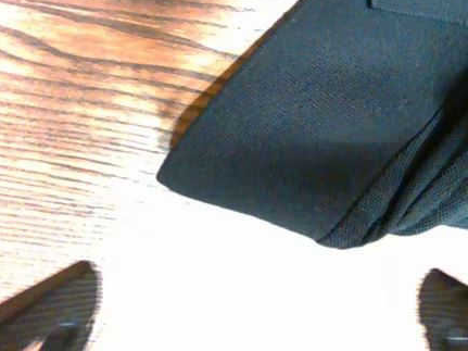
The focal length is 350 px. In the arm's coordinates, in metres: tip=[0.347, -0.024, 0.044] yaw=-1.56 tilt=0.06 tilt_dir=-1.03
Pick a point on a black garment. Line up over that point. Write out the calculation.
Black garment: pixel (405, 118)
Going straight down, the gripper lands at: (252, 187)
Offset right in the picture ~ 0.059 m
Offset up in the picture ~ 0.027 m
Picture right, in the arm's axes = (cos(yaw), sin(yaw)) = (cos(-1.56), sin(-1.56)) = (0.011, -1.000)
Picture up, in the arm's axes = (-sin(yaw), cos(yaw)) = (1.000, 0.011)
Move = offset right * picture right + offset up * picture up = 0.059 * (0.011, -1.000) + 0.027 * (1.000, 0.011) = (0.028, -0.059) m
New position = tip + move = (0.347, -0.024) + (0.028, -0.059) = (0.375, -0.083) m
Distance to move = sqrt(0.028**2 + (-0.059)**2) = 0.065 m
Already lined up (within 0.02 m)? 0.065 >= 0.02, so no
